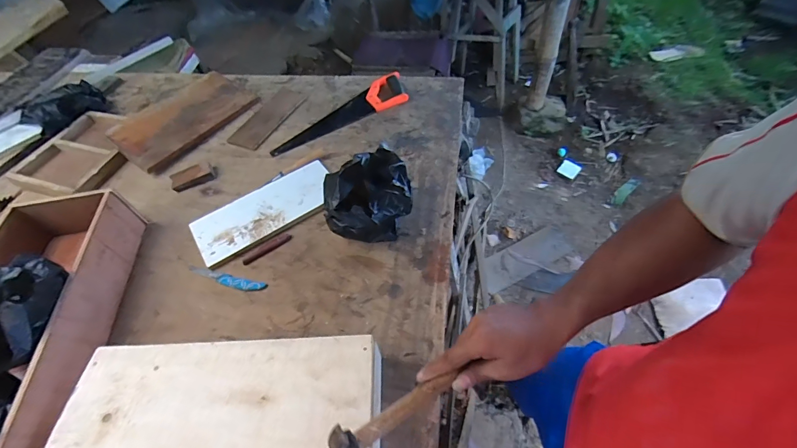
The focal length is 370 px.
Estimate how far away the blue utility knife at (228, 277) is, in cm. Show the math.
Edge pixels: (189, 268), (267, 287)
Real size across the line of sight ~ 15.8 cm
Apparent size = sqrt((267 - 189)**2 + (287 - 268)**2) = 80 px
Depth = focal length * real size / apparent size = 370 * 15.8 / 80 = 73.1 cm
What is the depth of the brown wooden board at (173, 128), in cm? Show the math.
Edge pixels: (125, 157), (233, 82)
Real size across the line of sight ~ 36.4 cm
Apparent size = sqrt((233 - 125)**2 + (157 - 82)**2) = 131 px
Depth = focal length * real size / apparent size = 370 * 36.4 / 131 = 102.8 cm
